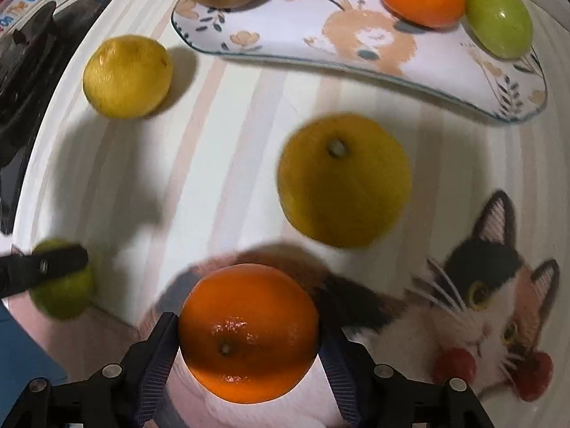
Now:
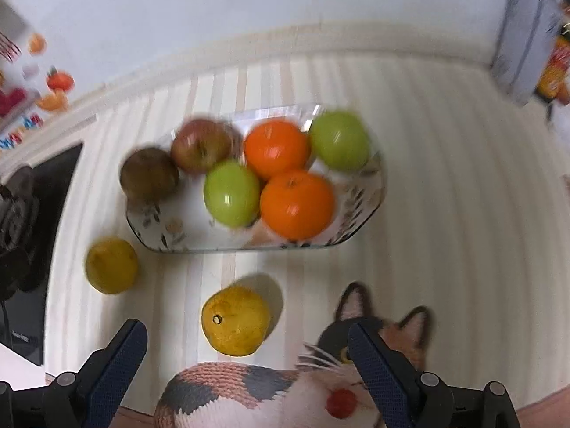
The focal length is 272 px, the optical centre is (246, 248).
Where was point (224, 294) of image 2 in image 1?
[345, 116]
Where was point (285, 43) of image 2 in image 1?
out of view
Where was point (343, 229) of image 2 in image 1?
[506, 111]
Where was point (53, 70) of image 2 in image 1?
out of view
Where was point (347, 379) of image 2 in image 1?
[464, 333]
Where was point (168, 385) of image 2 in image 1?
[175, 281]
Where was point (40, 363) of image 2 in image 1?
[8, 232]
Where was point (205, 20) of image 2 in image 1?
out of view
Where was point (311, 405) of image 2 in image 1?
[407, 364]
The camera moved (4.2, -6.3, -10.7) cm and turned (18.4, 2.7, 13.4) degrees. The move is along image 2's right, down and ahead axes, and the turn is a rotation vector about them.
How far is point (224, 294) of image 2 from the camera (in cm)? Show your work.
In image 1: (345, 116)
Lens distortion: too large to triangulate
Depth by eye ≈ 21.3 cm
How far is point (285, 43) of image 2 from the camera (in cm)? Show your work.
In image 1: out of view, so can't triangulate
Depth by eye ≈ 30.6 cm
